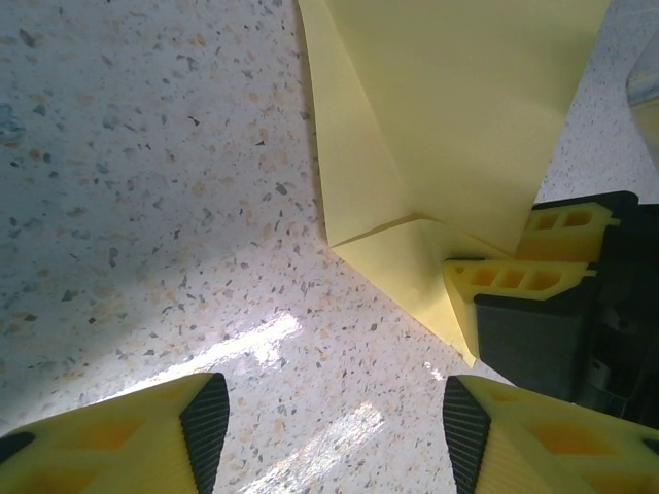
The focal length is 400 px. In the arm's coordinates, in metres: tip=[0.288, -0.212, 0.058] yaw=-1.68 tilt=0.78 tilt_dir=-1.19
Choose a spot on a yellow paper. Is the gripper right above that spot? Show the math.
Yellow paper: at (451, 179)
Where the gripper would land: (236, 336)
Offset right in the picture ~ 0.088 m
Offset up in the picture ~ 0.052 m
Picture right, in the arm's axes = (cos(yaw), sin(yaw)) = (cos(-1.68), sin(-1.68)) = (-0.109, -0.994)
Picture up, in the arm's axes = (-sin(yaw), cos(yaw)) = (0.994, -0.109)
Move = offset right * picture right + offset up * picture up = 0.088 * (-0.109, -0.994) + 0.052 * (0.994, -0.109) = (0.042, -0.093) m
New position = tip + move = (0.288, -0.212) + (0.042, -0.093) = (0.330, -0.305) m
Distance to move = sqrt(0.042**2 + (-0.093)**2) = 0.102 m
Lined up (within 0.02 m)? 0.102 >= 0.02, so no
